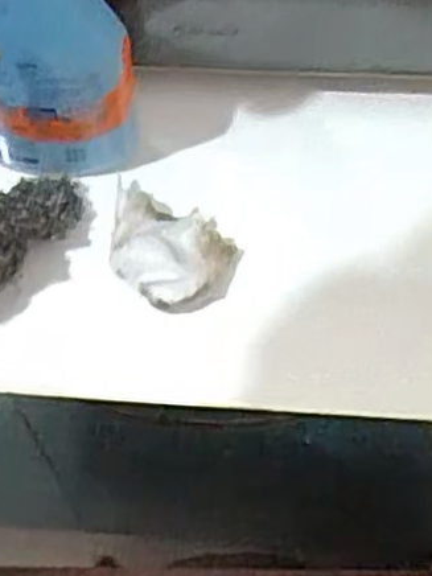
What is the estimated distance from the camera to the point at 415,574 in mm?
517

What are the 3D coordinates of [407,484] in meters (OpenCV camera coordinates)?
(0.154, 0.155, 0.725)

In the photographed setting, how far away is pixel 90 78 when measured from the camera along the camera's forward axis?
1.212 feet

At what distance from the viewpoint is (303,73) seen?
1.530 ft

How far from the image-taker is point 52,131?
0.405 metres

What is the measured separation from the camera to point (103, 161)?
0.448m

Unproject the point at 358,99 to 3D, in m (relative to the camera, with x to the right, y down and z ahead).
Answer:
(0.084, -0.111, 0.493)

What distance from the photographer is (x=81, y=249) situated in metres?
0.439

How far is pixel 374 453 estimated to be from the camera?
707mm

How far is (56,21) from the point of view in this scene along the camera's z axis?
0.338 metres

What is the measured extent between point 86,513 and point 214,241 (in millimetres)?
417

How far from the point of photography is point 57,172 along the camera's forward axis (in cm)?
44.5

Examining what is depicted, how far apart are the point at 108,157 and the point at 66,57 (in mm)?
100

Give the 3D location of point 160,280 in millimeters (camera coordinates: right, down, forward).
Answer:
(-27, -4, 412)
